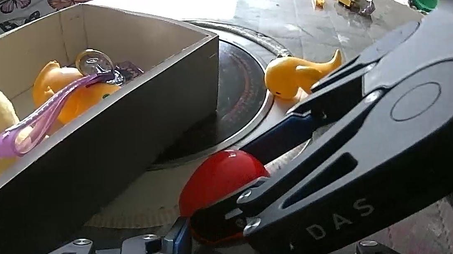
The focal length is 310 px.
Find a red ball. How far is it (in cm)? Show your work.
Pixel: (226, 170)
Opposite edges: (179, 196), (255, 157)
Size in pixels = √((255 − 179)² + (196 − 157)²) = 85 px
Physical size ≈ 4.9 cm
Distance from the camera = focal length × physical size ÷ size in pixels = 310 × 4.9 ÷ 85 = 17.9 cm
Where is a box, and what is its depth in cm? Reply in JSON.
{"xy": [74, 172], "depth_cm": 14.8}
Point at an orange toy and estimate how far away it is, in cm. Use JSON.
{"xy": [54, 77], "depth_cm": 19.7}
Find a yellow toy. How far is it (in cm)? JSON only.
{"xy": [288, 73], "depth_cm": 25.9}
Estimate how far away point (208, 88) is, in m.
0.235
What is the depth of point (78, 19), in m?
0.289
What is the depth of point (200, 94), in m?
0.228
